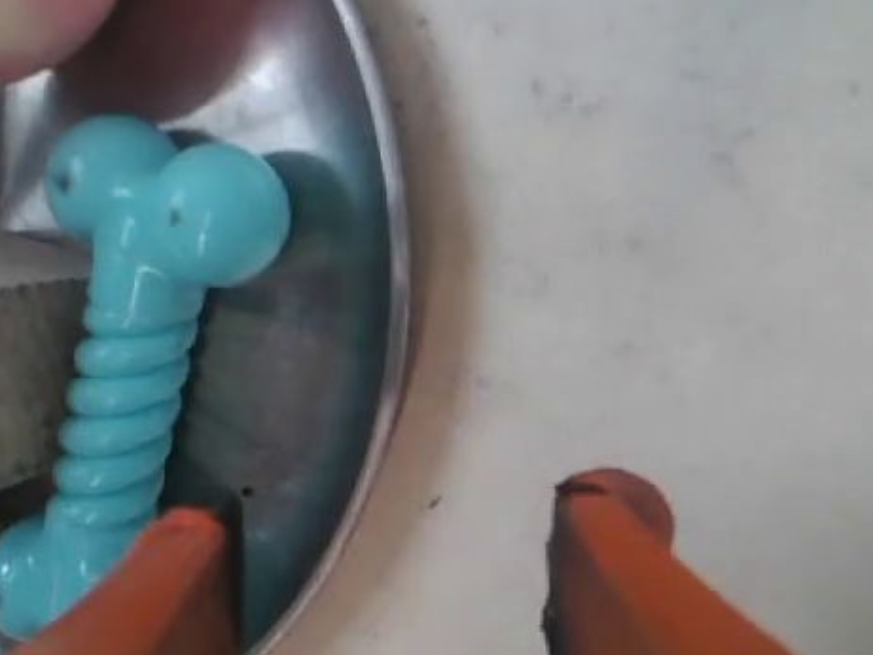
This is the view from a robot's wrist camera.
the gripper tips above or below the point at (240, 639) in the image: above
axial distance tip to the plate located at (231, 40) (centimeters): 12
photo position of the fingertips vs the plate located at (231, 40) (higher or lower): lower
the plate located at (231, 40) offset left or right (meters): left 0.04
